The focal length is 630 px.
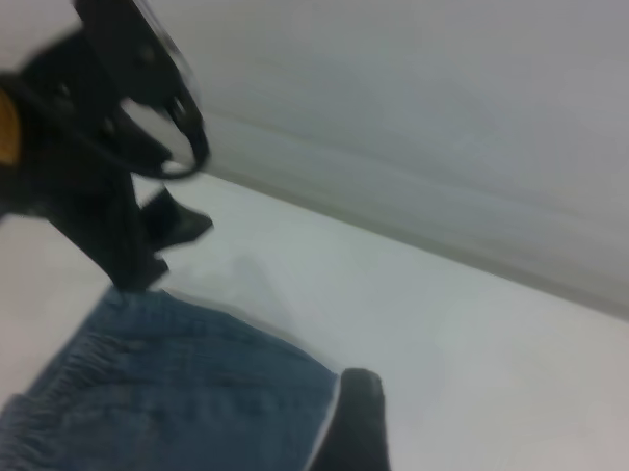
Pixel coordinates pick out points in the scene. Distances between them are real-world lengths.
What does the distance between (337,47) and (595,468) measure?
1.515ft

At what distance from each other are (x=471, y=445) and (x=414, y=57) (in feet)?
1.206

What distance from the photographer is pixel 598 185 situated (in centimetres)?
62.7

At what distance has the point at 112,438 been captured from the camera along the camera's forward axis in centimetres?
57.3

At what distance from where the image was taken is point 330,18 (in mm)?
566

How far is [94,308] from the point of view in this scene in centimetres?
66.8

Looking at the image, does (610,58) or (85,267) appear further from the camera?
(85,267)

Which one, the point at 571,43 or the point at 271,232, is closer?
the point at 571,43

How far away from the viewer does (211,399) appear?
0.596 metres

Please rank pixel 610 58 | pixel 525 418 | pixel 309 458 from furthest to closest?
1. pixel 525 418
2. pixel 610 58
3. pixel 309 458

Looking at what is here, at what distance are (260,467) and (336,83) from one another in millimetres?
374

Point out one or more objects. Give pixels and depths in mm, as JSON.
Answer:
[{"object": "waistband", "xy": [42, 424], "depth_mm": 571}]

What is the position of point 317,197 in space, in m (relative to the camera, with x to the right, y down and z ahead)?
(0.004, -0.049, 0.799)

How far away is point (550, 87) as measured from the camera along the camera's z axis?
0.547m

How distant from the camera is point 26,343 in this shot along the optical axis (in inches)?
25.97

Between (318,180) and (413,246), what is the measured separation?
0.159 meters

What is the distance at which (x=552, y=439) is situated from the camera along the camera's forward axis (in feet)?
2.005

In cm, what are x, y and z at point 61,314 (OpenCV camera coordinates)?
(-27.0, 8.5, 67.5)
